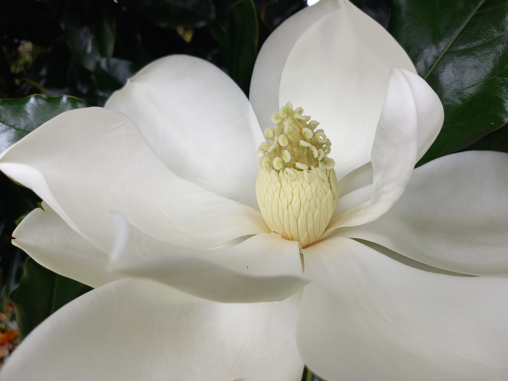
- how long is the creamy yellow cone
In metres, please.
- 0.050 m
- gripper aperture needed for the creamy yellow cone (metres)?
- 0.027 m
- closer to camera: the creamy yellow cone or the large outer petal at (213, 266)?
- the large outer petal
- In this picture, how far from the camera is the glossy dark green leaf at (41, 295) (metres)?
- 0.206 m
